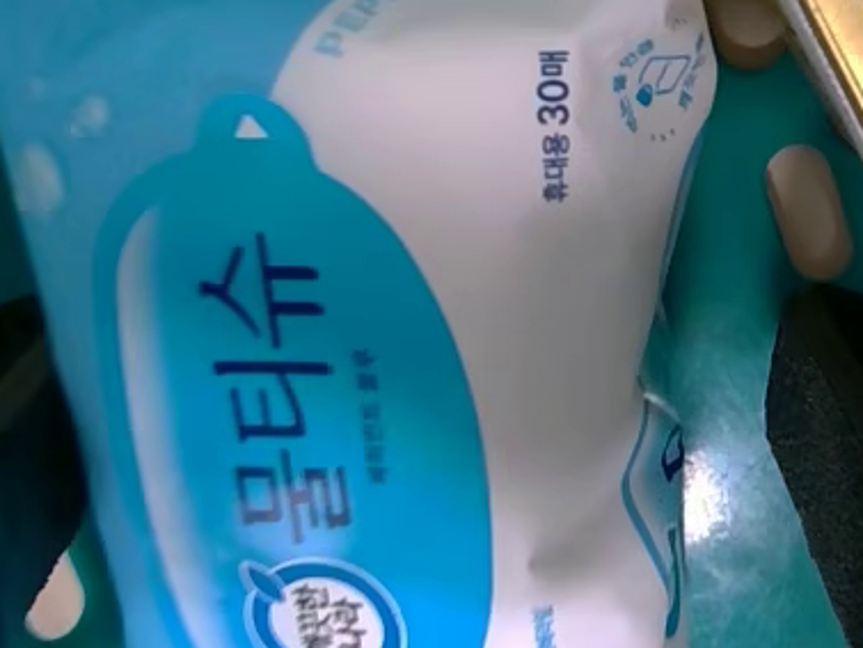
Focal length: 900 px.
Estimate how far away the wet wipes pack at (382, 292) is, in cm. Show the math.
Actual size ≈ 7.0 cm
Edge pixels: (47, 313), (664, 276)
Size in the image = sqrt((664 - 47)^2 + (313 - 276)^2) = 618 px
Distance from the camera = focal length * actual size / size in the image = 900 * 7.0 / 618 = 10.2 cm
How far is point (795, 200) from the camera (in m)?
0.14
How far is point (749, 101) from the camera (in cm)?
13.5
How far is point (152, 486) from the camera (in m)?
0.10
